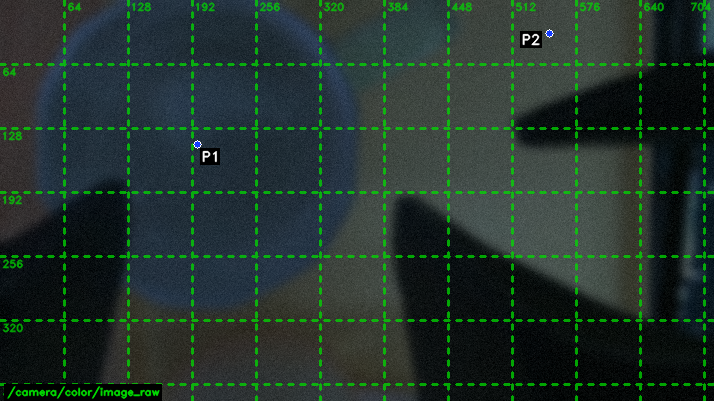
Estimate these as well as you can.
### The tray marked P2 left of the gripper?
no

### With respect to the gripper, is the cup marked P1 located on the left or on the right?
left

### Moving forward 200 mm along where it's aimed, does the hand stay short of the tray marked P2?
no

